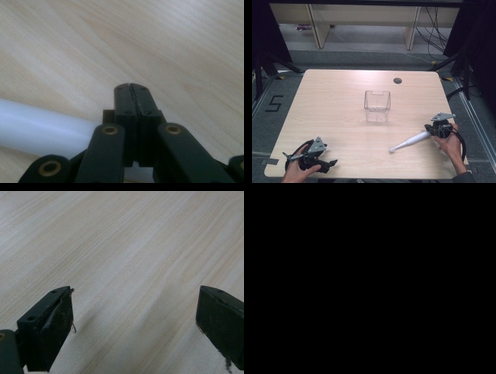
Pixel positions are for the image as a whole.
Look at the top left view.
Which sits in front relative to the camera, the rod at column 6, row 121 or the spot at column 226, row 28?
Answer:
The rod at column 6, row 121
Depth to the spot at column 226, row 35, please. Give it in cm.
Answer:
16.9 cm
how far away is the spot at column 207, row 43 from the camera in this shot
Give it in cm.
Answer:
16.3 cm
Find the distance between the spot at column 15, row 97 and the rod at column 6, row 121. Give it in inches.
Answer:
1.1 in
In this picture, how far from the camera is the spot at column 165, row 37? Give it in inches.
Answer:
6.3 in
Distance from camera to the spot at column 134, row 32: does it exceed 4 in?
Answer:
Yes
